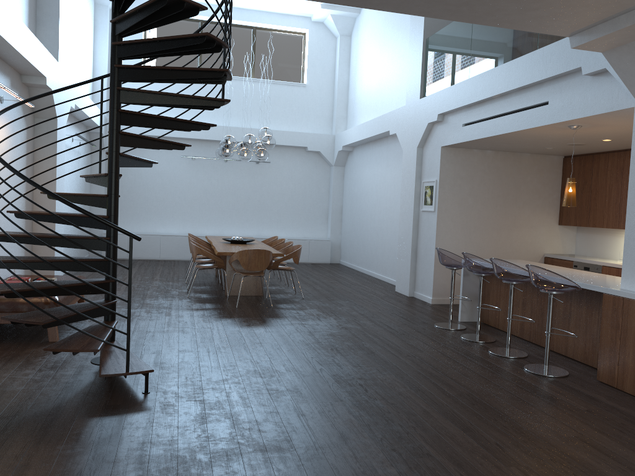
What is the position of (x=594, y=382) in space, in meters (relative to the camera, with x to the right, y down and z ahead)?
(2.49, 1.30, 4.95)

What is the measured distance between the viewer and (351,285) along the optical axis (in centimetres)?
1049

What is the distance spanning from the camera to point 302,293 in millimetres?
8764

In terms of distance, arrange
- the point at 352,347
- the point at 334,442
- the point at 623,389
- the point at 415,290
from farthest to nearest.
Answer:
the point at 415,290
the point at 352,347
the point at 623,389
the point at 334,442

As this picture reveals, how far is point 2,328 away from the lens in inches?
234

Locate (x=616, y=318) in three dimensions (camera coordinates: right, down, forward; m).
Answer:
(2.61, 0.71, 4.81)

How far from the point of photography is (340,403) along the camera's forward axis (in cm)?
412

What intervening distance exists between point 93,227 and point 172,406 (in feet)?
6.12

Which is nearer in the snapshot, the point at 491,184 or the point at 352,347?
the point at 352,347

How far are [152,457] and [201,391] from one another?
1.13 metres

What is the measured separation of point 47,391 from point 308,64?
11.8 m

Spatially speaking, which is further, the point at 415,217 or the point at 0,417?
the point at 415,217

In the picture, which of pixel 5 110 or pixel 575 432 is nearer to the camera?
pixel 575 432

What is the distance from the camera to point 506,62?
6.80 metres

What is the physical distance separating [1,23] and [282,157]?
917 centimetres

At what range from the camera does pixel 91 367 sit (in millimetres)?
4705

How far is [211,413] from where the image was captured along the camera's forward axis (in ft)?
12.5

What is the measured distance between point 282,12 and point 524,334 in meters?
10.7

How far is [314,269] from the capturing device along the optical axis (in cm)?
1277

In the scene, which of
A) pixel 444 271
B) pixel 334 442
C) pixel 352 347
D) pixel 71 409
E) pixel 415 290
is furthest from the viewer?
pixel 415 290

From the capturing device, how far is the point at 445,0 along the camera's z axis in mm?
3958

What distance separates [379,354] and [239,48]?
427 inches

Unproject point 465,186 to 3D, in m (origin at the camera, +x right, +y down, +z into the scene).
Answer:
(2.37, -0.83, 8.80)
